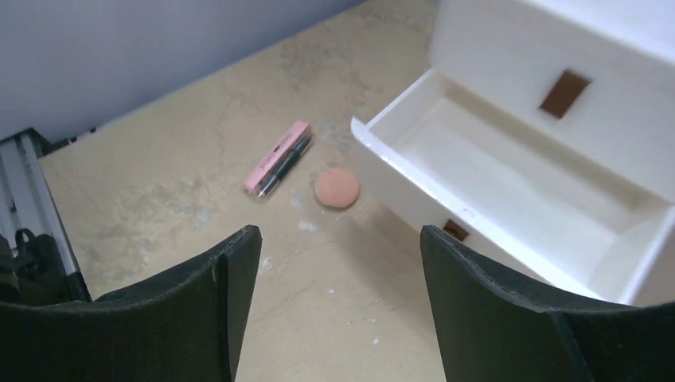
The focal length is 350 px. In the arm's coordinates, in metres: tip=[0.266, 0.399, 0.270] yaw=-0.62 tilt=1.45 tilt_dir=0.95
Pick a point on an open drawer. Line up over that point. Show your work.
Open drawer: pixel (493, 175)
Going straight down, the gripper lands at: (349, 338)
Error right in the picture ~ 0.155 m
Error up in the picture ~ 0.141 m
Picture right, in the arm's axes = (cos(yaw), sin(yaw)) = (cos(-0.62), sin(-0.62)) = (0.814, -0.581)
Picture up, in the arm's axes = (-sin(yaw), cos(yaw)) = (0.581, 0.814)
Move = error right * picture right + error up * picture up = 0.155 * (0.814, -0.581) + 0.141 * (0.581, 0.814) = (0.208, 0.025) m
Goal = tip + move = (0.266, 0.399) + (0.208, 0.025) = (0.474, 0.424) m
Length of the move = sqrt(0.208**2 + 0.025**2) = 0.209 m
Lined up before the move (within 0.02 m)? 0.209 >= 0.02, so no
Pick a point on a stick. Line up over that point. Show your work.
Stick: pixel (277, 157)
Going straight down, the gripper lands at: (349, 338)
Error right in the picture ~ -0.093 m
Error up in the picture ~ 0.225 m
Picture right, in the arm's axes = (cos(yaw), sin(yaw)) = (cos(-0.62), sin(-0.62)) = (0.814, -0.581)
Picture up, in the arm's axes = (-sin(yaw), cos(yaw)) = (0.581, 0.814)
Move = error right * picture right + error up * picture up = -0.093 * (0.814, -0.581) + 0.225 * (0.581, 0.814) = (0.055, 0.237) m
Goal = tip + move = (0.266, 0.399) + (0.055, 0.237) = (0.321, 0.636) m
Length of the move = sqrt(0.055**2 + 0.237**2) = 0.243 m
Lined up before the move (within 0.02 m)? 0.243 >= 0.02, so no
